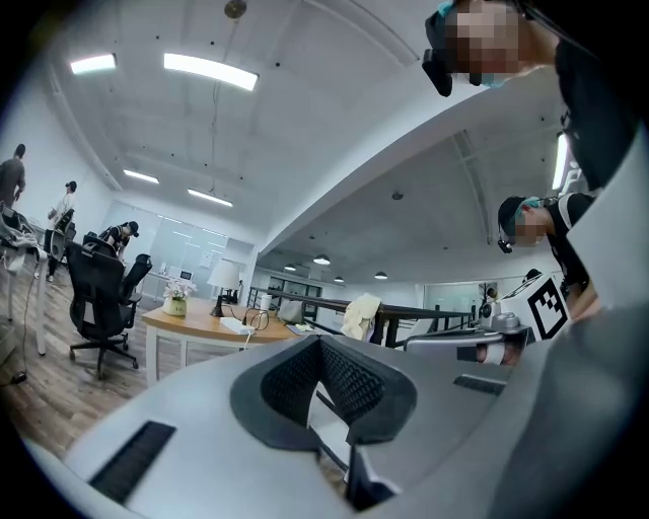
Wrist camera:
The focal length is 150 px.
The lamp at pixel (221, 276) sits 843 millimeters from the camera.
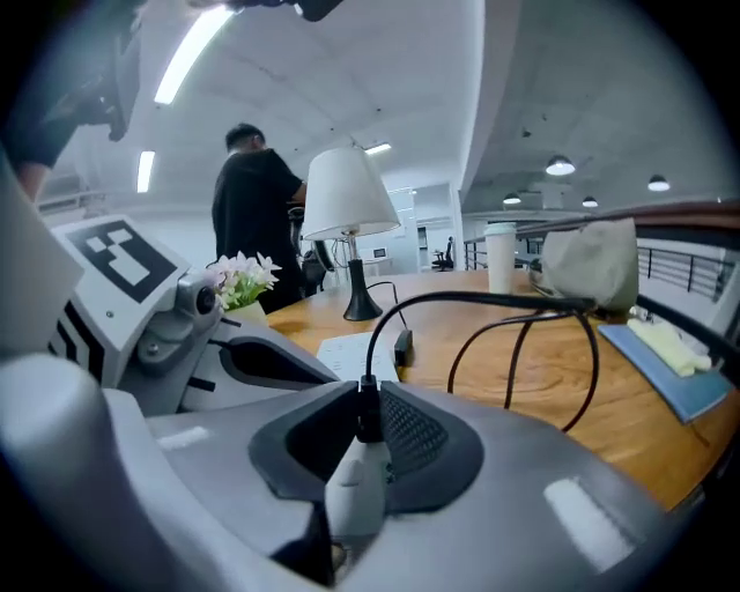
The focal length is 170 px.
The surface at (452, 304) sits 407 millimeters from the camera.
